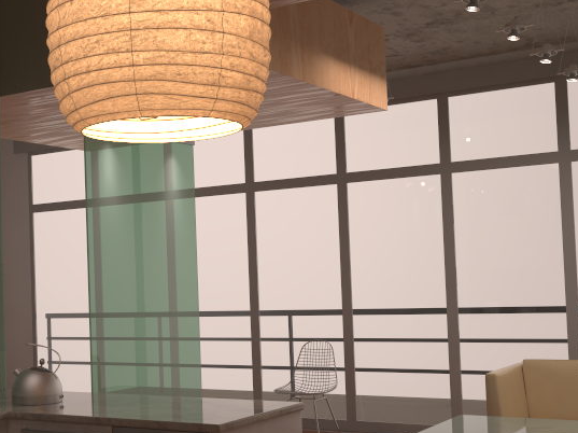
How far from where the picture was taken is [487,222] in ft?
28.3

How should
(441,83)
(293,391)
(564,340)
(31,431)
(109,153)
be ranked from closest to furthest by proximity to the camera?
(31,431), (109,153), (564,340), (441,83), (293,391)

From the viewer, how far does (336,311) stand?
9263 millimetres

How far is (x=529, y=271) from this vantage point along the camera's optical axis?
8.45m

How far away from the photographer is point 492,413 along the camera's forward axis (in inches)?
262

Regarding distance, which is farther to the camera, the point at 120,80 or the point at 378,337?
the point at 378,337

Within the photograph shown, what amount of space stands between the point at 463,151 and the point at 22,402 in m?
5.26

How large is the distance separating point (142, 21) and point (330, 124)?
25.8ft

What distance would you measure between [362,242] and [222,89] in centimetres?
762

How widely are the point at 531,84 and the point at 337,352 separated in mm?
3015

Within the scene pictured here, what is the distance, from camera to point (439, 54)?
8.52 m

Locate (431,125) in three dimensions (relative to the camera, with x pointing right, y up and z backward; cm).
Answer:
(128, 83, -890)

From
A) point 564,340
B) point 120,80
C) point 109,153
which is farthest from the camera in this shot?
point 564,340

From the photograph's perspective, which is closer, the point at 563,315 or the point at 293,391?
the point at 563,315

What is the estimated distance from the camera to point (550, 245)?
330 inches

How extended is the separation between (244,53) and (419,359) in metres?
7.50

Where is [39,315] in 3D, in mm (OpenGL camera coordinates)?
(-2967, -1172, -11040)

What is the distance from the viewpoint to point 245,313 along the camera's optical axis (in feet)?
31.9

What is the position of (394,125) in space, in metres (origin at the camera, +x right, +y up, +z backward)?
(0.97, 0.84, -9.07)

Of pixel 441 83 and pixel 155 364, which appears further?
pixel 441 83

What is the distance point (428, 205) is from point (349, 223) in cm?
80

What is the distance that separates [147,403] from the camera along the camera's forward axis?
15.1 ft

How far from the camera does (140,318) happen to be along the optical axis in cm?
663
